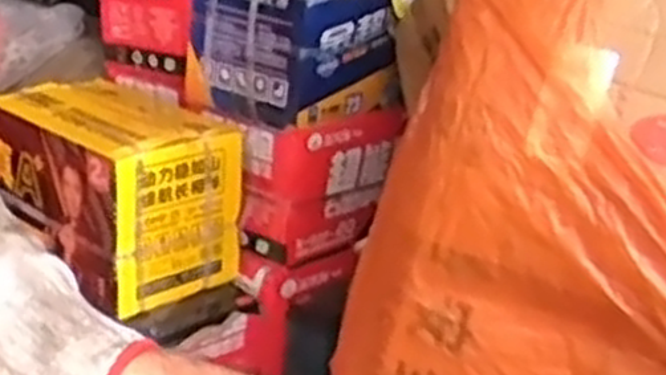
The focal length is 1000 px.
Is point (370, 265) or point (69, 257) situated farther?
point (69, 257)

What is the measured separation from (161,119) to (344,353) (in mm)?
449

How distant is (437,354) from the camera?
95.4 centimetres

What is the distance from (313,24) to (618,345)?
0.576m

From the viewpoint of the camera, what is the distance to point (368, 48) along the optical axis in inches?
52.71

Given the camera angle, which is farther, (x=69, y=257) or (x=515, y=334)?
(x=69, y=257)

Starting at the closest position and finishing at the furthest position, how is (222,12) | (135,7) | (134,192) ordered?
(134,192) < (222,12) < (135,7)

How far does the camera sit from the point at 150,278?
1215mm

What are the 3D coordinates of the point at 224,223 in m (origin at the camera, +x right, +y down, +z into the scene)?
(-0.141, 0.047, 1.301)

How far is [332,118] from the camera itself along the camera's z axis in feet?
4.370

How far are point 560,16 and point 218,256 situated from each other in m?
0.628

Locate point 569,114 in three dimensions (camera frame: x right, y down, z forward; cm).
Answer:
(19.6, -6.1, 83.1)

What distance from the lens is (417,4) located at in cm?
126.5

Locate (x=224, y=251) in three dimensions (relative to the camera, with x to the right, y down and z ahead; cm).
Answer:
(-14.3, 8.4, 131.5)

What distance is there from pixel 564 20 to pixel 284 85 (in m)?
0.526

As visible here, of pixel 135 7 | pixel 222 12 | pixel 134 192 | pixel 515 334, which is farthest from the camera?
pixel 135 7

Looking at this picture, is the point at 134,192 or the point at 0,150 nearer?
the point at 134,192

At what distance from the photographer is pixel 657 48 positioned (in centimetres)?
81.7

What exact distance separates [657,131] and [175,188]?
60.9cm

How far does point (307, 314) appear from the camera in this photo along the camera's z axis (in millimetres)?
1347

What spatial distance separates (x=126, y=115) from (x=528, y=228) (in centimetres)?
63.6

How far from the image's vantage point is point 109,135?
1231 mm

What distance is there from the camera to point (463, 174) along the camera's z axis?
2.912 feet
